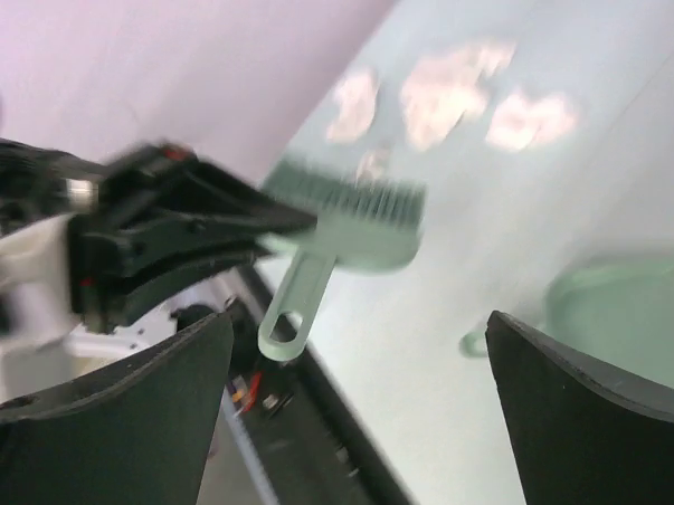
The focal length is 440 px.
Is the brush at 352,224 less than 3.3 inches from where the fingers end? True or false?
false
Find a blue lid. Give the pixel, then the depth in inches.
no blue lid in view
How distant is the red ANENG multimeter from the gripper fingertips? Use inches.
not visible
